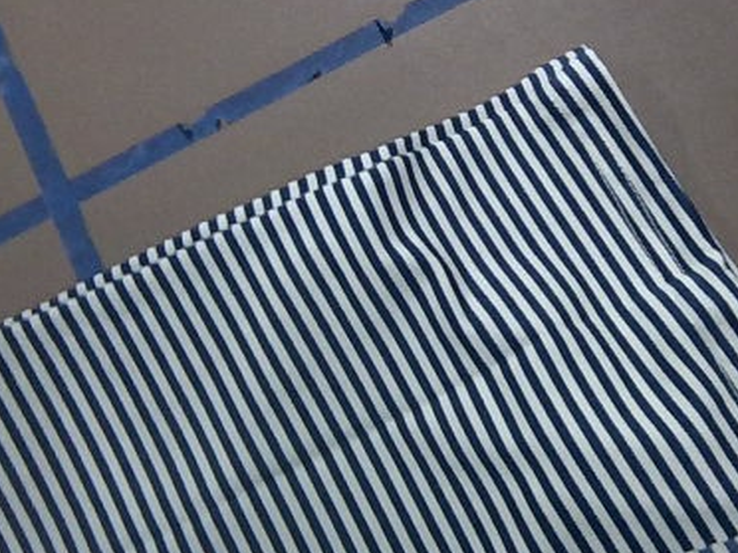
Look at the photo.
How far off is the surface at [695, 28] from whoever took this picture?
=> 11.9 inches
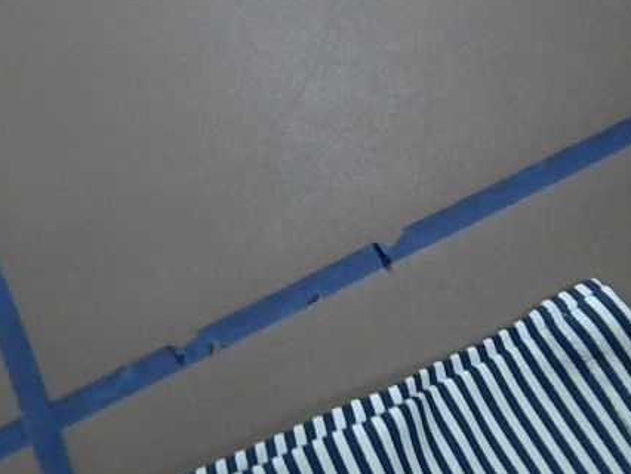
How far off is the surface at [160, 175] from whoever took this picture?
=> 10.0 inches
